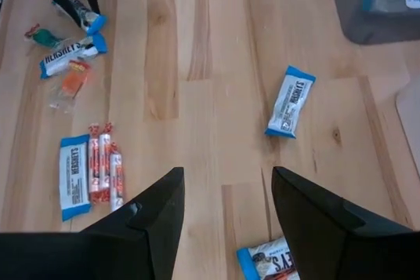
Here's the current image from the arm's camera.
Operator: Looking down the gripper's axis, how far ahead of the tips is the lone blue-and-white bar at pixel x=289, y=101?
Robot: 17.4 centimetres
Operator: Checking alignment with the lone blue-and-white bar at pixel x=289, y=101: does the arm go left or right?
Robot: Right
